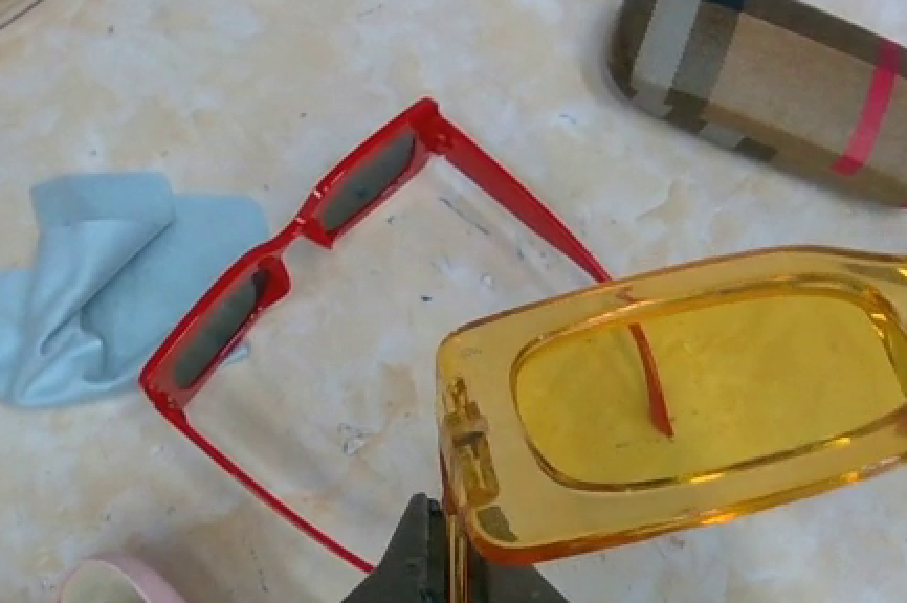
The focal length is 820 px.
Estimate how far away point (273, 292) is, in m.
0.293
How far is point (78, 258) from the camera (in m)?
0.276
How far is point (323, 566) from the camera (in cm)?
28.9
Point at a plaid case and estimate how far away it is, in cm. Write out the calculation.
Location: (771, 78)
Opposite edges: (768, 160), (822, 10)
Apparent size = √((822 − 768)² + (160 − 10)²) = 159 px
Actual size ≈ 6.2 cm
Distance from the camera = focal length × actual size ÷ apparent size = 820 × 6.2 ÷ 159 = 32.0 cm
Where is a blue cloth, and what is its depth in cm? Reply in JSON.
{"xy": [55, 331], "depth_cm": 27.2}
